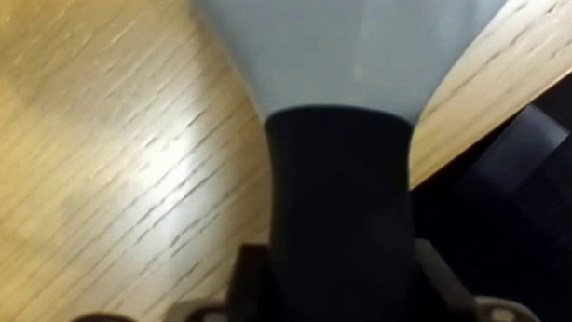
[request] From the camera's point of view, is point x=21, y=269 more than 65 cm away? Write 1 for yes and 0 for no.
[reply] 0
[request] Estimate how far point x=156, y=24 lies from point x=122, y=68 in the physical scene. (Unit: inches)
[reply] About 0.9 in.
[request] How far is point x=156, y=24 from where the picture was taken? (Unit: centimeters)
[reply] About 27.5 cm.
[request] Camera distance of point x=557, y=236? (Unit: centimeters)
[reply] About 106.9 cm.
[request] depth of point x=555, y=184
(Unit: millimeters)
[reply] About 1054 mm.
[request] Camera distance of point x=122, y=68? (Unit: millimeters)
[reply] About 279 mm.
